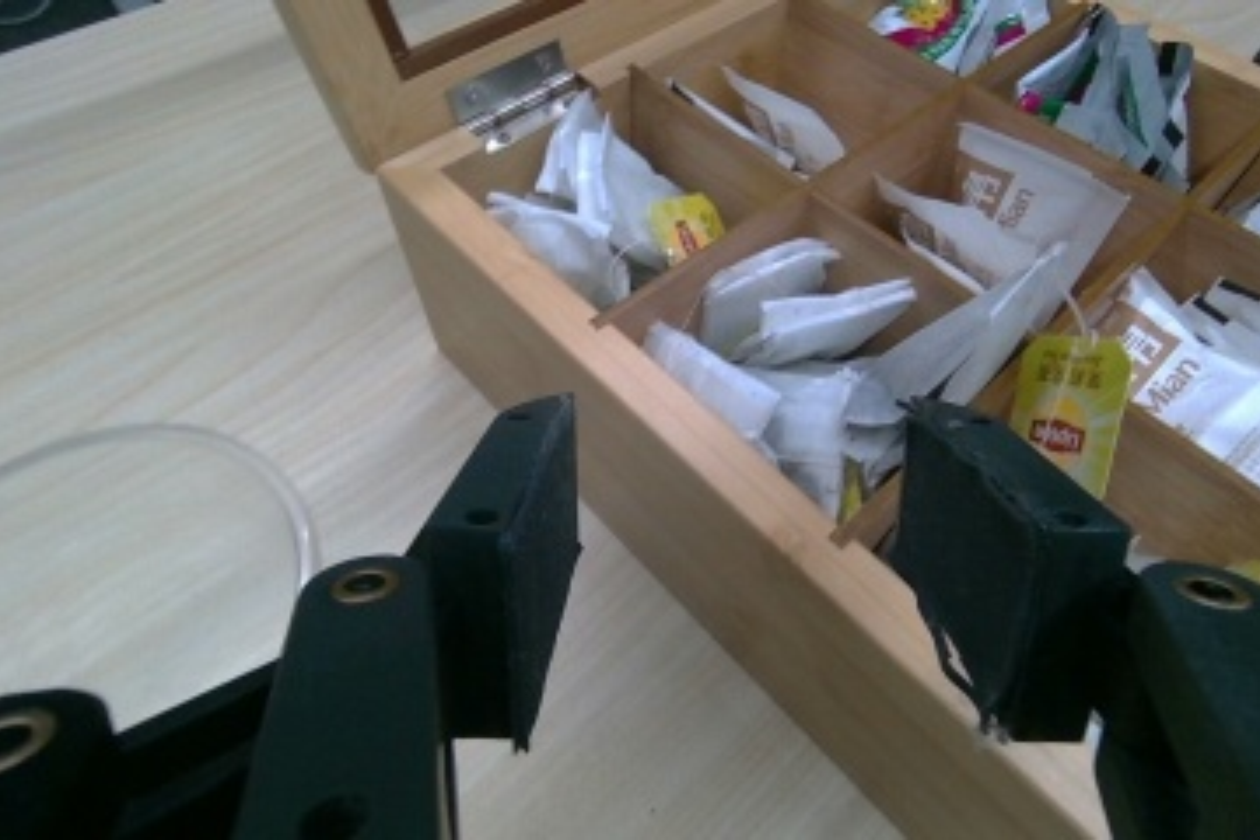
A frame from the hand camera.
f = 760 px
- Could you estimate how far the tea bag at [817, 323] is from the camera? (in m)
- 0.176 m
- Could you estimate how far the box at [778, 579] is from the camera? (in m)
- 0.149 m
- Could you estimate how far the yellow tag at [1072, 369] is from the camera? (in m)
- 0.148 m
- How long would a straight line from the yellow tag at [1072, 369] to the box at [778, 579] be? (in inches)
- 2.8 in
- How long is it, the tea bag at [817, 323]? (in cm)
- 3.8 cm
